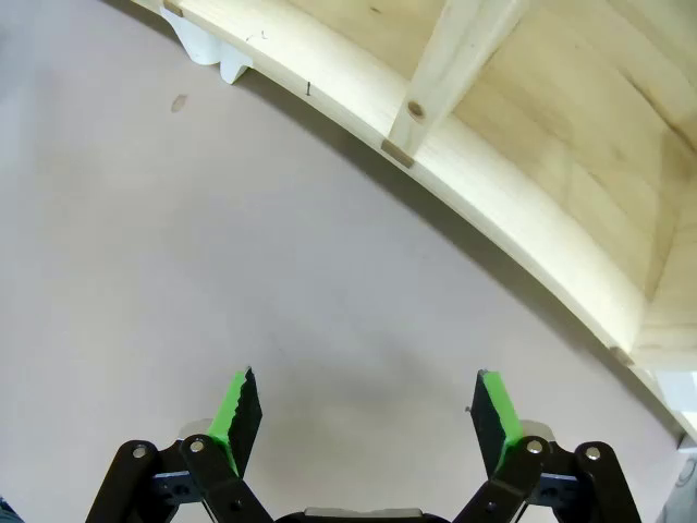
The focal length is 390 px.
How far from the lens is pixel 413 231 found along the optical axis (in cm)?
27.0

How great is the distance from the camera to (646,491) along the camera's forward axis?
26.0 cm

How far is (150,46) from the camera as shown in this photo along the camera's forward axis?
27.1 cm

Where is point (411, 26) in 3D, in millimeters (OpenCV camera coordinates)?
(40, -158, 220)

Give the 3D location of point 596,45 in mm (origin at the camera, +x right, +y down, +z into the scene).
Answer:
(188, -171, 223)

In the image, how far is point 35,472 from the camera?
0.681 ft

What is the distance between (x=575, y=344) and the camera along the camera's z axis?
27.2 centimetres

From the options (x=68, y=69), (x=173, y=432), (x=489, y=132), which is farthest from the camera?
(x=68, y=69)

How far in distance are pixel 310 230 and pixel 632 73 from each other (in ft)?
0.904

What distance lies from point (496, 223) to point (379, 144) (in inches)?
3.12

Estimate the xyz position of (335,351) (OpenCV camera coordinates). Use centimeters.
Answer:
(-0.9, 5.3, 25.2)

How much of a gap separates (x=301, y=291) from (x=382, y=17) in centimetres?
18.8

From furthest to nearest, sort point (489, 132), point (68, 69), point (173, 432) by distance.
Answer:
point (68, 69)
point (173, 432)
point (489, 132)

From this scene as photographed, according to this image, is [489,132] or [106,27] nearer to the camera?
[489,132]

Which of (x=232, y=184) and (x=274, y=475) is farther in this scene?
(x=232, y=184)

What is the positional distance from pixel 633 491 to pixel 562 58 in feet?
1.258

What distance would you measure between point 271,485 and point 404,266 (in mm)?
174

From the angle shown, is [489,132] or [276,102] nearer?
[489,132]

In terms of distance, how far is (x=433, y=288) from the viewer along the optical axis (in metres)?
0.266

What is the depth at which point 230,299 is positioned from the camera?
0.250 metres

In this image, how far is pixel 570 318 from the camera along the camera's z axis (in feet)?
0.901

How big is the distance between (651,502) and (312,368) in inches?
14.55

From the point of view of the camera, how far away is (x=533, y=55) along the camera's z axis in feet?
0.747
